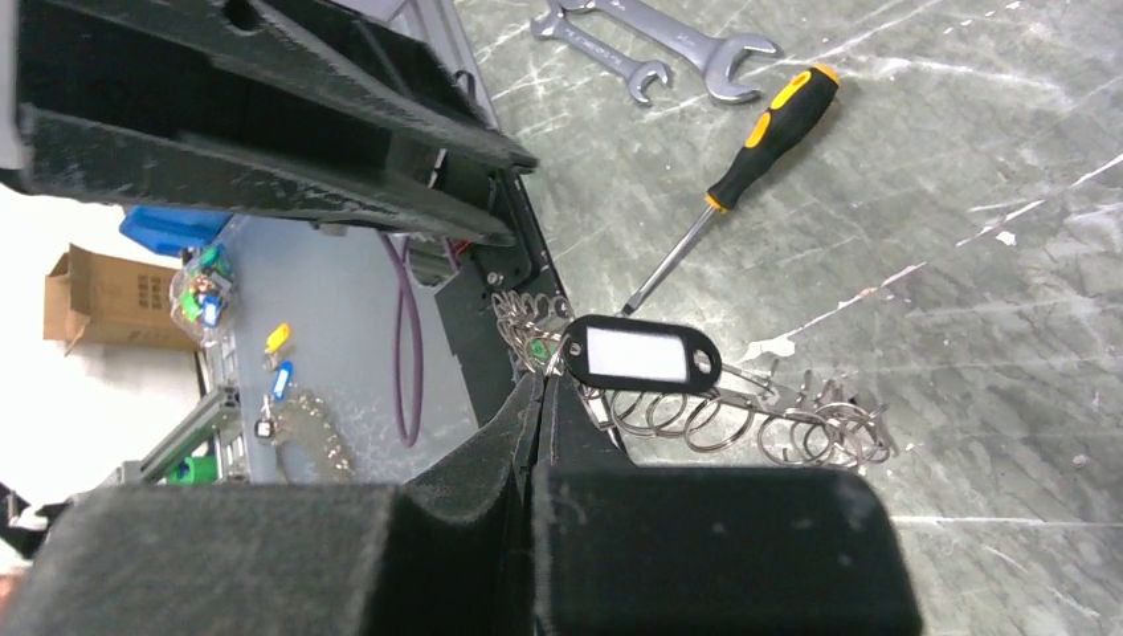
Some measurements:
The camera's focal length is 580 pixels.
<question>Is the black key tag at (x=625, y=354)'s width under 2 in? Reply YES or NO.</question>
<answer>YES.</answer>
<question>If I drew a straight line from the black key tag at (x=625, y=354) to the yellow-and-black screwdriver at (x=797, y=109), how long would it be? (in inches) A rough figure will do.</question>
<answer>10</answer>
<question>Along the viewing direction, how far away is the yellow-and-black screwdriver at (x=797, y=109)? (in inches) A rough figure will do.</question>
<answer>13</answer>
